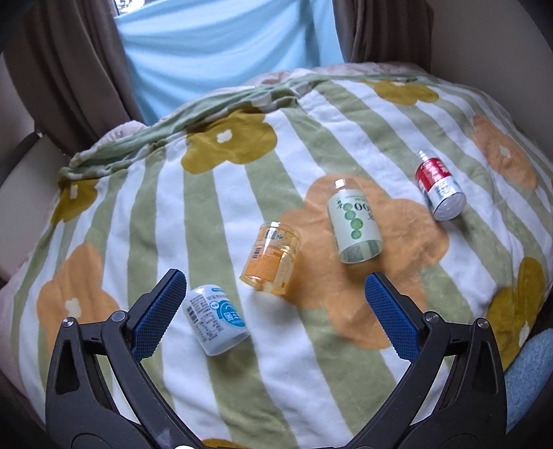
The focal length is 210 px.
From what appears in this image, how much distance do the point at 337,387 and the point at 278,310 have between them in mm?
126

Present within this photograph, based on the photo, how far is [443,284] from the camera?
209 millimetres

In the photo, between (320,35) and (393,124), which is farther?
(320,35)

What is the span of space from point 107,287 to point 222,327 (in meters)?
0.273

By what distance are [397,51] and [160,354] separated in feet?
4.823

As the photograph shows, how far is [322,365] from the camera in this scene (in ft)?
0.634

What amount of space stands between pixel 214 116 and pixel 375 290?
0.596 metres

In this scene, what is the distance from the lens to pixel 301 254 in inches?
11.65

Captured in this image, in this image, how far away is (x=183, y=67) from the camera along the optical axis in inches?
30.15

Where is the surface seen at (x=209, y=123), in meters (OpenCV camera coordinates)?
(-0.191, -0.254, 0.555)

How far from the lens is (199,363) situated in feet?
0.702

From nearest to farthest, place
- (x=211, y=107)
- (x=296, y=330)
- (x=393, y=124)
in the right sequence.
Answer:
1. (x=296, y=330)
2. (x=393, y=124)
3. (x=211, y=107)

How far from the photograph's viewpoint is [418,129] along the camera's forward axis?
0.401 metres

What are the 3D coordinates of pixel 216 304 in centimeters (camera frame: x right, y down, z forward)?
(-6.8, 10.5, 22.0)

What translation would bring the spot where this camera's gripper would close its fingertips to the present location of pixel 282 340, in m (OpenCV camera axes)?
(0.008, 0.120, 0.091)

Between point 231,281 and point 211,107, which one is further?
point 211,107

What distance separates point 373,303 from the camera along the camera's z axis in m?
0.098

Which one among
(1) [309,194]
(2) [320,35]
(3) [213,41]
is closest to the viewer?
(1) [309,194]

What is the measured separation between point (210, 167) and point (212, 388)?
413 millimetres

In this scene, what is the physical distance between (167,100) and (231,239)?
91.8 centimetres

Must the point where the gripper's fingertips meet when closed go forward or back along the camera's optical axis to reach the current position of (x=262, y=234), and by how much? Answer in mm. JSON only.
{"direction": "forward", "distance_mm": 131}

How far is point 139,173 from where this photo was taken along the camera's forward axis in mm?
486

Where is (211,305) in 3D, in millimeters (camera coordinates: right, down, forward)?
(-72, 106, 216)

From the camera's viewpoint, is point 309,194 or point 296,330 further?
point 309,194

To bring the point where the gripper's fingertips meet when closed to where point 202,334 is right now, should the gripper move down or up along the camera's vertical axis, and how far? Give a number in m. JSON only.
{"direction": "down", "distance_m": 0.101}

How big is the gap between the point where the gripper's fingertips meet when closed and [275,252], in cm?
11.3

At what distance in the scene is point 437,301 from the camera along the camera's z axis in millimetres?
200
